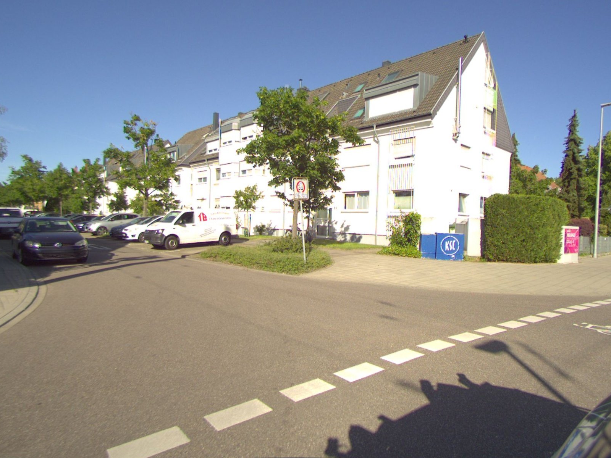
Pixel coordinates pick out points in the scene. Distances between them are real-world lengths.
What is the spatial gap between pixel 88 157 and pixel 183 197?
10.3 metres

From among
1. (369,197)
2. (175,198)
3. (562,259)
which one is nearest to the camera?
(562,259)

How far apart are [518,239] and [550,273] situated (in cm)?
257

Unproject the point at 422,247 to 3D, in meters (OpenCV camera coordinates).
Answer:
(4.91, 0.75, 16.10)

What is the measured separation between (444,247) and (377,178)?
7.85 metres

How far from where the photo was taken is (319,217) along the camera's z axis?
2713 cm

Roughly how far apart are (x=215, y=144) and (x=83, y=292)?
30.9 m

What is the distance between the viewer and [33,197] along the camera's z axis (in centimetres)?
6060

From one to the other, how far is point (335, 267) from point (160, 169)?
2037 cm

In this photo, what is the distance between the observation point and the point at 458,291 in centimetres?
923

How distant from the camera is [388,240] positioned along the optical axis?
22084 mm

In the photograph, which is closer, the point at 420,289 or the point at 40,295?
the point at 40,295

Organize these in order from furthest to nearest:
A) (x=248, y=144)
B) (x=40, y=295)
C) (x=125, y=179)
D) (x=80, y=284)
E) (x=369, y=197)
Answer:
(x=125, y=179)
(x=369, y=197)
(x=248, y=144)
(x=80, y=284)
(x=40, y=295)

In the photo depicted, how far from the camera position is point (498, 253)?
50.4 feet

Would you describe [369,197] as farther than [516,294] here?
Yes

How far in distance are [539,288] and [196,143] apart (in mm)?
40227

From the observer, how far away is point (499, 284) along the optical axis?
1039 cm

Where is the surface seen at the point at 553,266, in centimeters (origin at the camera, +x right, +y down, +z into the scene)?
(939, 134, 1457)

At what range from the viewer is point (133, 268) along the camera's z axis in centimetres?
1083

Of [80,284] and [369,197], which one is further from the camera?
[369,197]

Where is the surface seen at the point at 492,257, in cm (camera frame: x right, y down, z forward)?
(757, 112, 1558)

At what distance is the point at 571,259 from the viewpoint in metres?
17.3

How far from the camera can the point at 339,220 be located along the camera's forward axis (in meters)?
24.8
